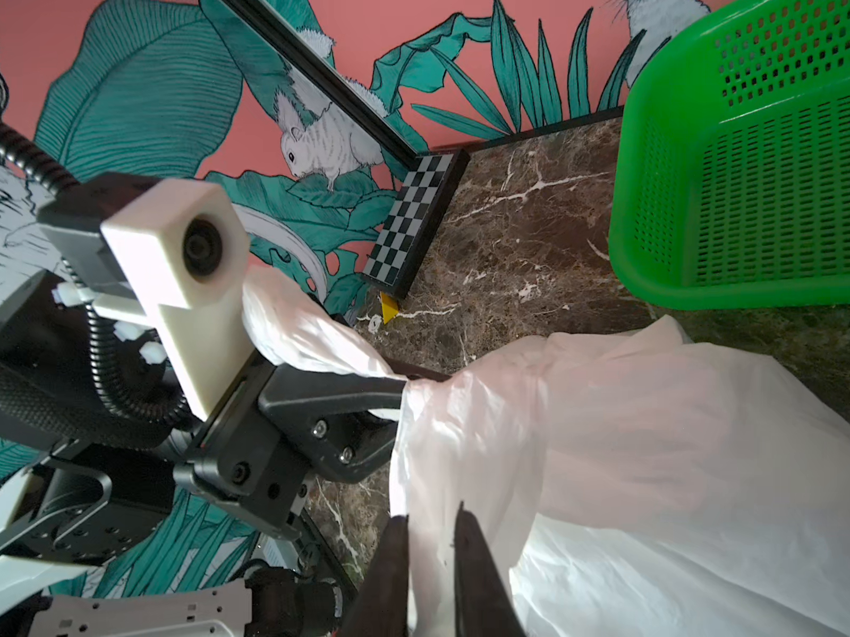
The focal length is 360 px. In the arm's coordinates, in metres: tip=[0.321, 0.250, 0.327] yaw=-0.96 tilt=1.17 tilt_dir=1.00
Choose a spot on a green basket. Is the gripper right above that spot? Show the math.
Green basket: at (779, 180)
Spot straight below the gripper: (428, 530)
Gap right in the image ≈ 0.170 m
Gap up in the image ≈ 0.274 m
Image right, in the arm's axes = (cos(yaw), sin(yaw)) = (cos(-0.96), sin(-0.96)) = (0.574, -0.819)
Image up, in the arm's axes = (-sin(yaw), cos(yaw)) = (0.819, 0.574)
Move = gap right * image right + gap up * image up = 0.170 * (0.574, -0.819) + 0.274 * (0.819, 0.574) = (0.322, 0.018) m
New position = tip + move = (0.321, 0.250) + (0.322, 0.018) = (0.643, 0.268) m
Distance to move = sqrt(0.322^2 + 0.018^2) = 0.323 m
Lined up (within 0.02 m)? 0.323 >= 0.02, so no
